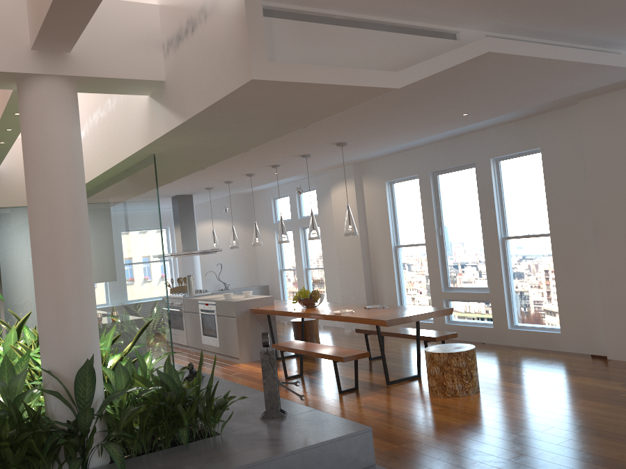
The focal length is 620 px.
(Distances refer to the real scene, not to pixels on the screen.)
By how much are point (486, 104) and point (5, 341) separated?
4.46 m

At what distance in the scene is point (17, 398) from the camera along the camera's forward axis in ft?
11.1

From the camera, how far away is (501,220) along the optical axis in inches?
305

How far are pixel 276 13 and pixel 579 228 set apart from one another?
16.1 feet

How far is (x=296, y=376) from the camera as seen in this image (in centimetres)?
703

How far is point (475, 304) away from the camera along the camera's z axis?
27.0 ft

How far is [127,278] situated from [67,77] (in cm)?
224

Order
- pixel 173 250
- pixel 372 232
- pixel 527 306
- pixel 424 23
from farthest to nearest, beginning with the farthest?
pixel 173 250
pixel 372 232
pixel 527 306
pixel 424 23

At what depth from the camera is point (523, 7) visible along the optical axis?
3.52 metres

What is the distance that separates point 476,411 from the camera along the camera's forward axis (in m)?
5.07

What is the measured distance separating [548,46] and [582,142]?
119 inches

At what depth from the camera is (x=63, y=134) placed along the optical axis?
3451mm

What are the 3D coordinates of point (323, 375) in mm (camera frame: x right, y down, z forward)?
(117, 1593, 6996)

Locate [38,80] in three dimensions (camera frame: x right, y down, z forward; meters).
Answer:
(-1.54, -0.86, 3.41)

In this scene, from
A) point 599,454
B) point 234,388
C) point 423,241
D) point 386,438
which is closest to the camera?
point 599,454

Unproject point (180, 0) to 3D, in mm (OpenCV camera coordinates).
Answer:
(-752, -1332, 3482)

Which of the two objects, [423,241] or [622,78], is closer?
[622,78]

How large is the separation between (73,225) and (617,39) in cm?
384

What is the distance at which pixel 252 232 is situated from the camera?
1326 centimetres

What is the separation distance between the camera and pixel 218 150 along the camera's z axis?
185 inches

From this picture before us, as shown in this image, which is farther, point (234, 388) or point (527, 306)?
point (527, 306)

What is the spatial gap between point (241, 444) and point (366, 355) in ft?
8.64

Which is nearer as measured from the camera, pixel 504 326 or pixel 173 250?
pixel 504 326
